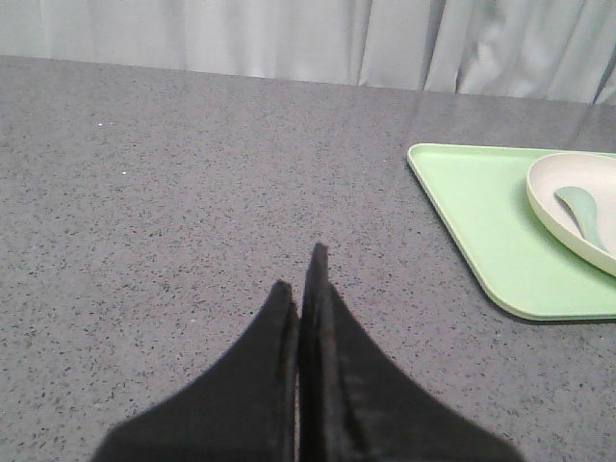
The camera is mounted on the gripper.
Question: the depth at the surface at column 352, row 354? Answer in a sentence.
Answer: The depth at the surface at column 352, row 354 is 3.3 inches.

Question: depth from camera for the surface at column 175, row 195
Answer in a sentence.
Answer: Relative to the camera, the surface at column 175, row 195 sits at a depth of 17.4 inches.

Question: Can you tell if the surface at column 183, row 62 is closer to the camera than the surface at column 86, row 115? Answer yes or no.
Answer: no

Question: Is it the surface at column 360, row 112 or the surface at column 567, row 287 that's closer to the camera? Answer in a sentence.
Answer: Measured from the camera, the closer of the surface at column 360, row 112 and the surface at column 567, row 287 is the surface at column 567, row 287.

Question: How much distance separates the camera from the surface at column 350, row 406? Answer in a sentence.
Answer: The z-distance from the camera to the surface at column 350, row 406 is 2.7 inches.

